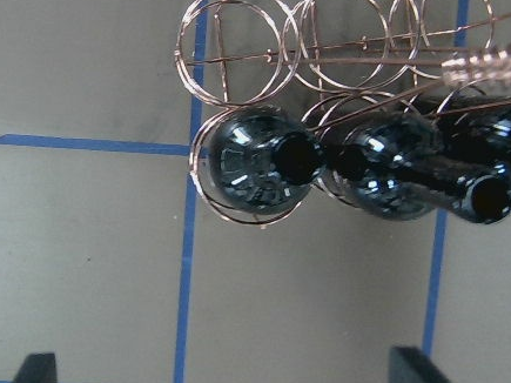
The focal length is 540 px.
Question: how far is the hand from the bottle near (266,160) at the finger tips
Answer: Around 0.117m.

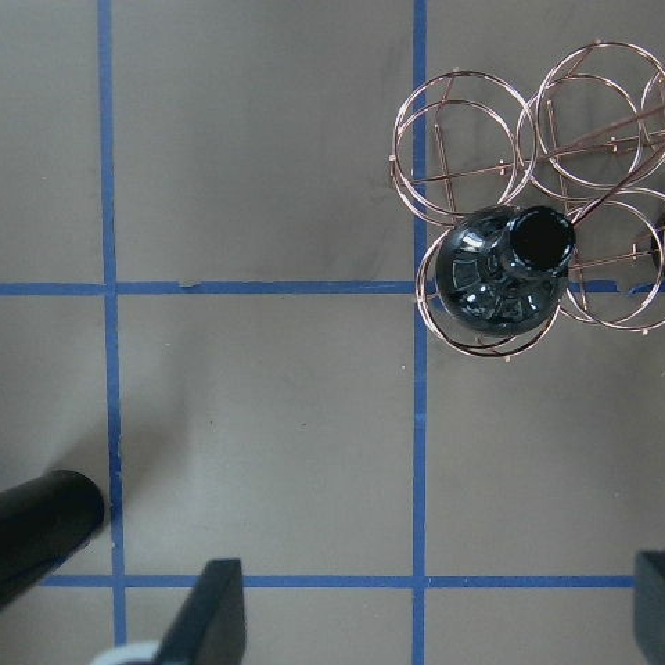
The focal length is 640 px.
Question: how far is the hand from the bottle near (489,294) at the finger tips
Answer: Around 0.183m.

